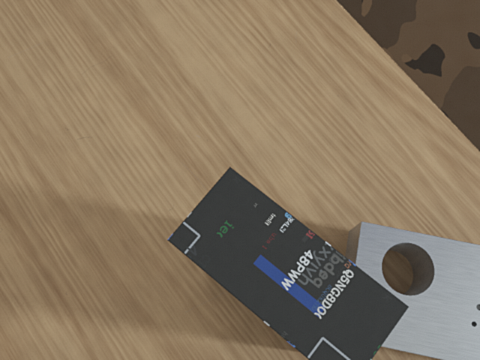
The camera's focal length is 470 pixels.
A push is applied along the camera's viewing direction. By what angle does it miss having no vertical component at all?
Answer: 75 degrees
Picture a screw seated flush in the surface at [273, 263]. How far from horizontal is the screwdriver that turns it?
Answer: 90 degrees
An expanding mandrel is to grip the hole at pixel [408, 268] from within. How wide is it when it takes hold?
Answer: 5 cm
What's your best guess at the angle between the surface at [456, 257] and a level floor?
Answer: 0 degrees
